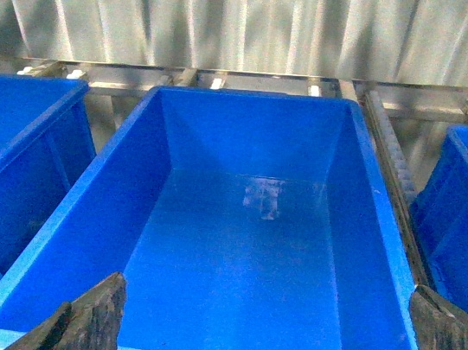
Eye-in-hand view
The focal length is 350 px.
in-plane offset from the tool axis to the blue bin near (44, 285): Left 7.3 inches, then down 5.9 inches.
